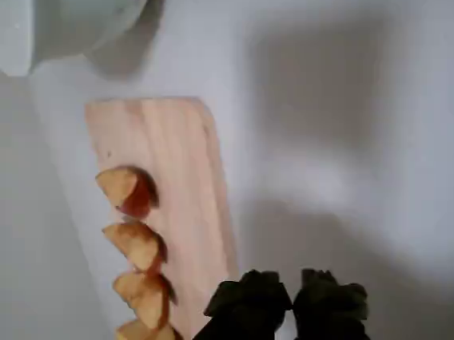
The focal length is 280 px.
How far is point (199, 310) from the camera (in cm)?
15.6
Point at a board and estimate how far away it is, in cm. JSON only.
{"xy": [165, 136], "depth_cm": 12.4}
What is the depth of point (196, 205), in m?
0.125
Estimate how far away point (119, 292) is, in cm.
16.6
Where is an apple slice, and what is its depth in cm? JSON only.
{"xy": [145, 292], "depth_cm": 15.7}
